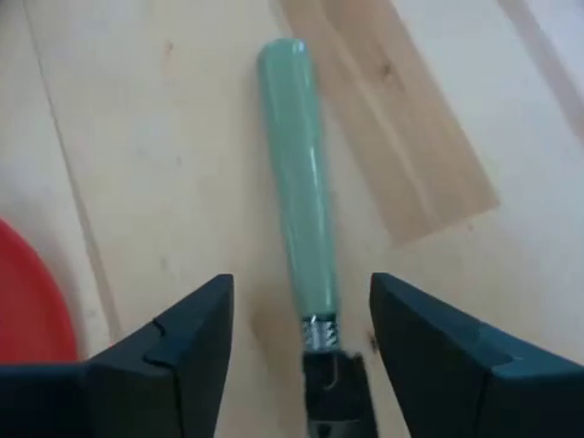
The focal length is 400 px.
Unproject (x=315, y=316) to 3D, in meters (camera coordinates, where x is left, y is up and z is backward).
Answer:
(-0.007, -0.028, -0.111)

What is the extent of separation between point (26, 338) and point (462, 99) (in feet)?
0.528

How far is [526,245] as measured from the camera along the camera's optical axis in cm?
12.8

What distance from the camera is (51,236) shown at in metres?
0.128

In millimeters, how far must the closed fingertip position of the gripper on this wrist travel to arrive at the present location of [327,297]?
9

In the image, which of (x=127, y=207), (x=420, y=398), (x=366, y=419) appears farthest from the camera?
(x=127, y=207)

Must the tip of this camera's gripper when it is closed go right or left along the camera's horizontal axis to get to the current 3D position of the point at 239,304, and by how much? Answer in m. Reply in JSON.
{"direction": "left", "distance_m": 0.021}

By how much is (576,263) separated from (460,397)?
86mm

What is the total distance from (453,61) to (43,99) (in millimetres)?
148

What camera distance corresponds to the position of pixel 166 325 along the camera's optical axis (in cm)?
7.1

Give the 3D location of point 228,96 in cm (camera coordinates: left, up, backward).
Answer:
(2.3, 4.3, -13.9)

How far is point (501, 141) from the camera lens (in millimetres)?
135

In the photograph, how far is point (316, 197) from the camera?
0.404ft

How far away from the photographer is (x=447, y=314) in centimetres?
8.0

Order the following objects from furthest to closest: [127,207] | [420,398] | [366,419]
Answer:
[127,207]
[366,419]
[420,398]

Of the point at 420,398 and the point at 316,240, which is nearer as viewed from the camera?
the point at 420,398

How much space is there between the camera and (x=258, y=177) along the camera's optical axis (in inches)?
5.20

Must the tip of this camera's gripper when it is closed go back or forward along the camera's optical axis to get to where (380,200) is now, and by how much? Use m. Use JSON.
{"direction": "forward", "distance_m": 0.021}

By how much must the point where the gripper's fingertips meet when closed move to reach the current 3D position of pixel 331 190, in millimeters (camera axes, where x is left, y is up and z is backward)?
(-9, 30, -21)

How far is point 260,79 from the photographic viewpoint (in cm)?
13.6

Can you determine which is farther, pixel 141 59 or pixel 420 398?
pixel 141 59

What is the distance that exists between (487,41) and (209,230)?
118mm

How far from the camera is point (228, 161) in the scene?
5.25 inches

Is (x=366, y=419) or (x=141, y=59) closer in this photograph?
(x=366, y=419)

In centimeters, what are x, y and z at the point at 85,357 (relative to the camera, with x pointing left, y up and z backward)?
(6.5, -4.3, -11.9)

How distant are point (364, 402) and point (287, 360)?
2.6 cm

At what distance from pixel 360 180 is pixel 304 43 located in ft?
0.170
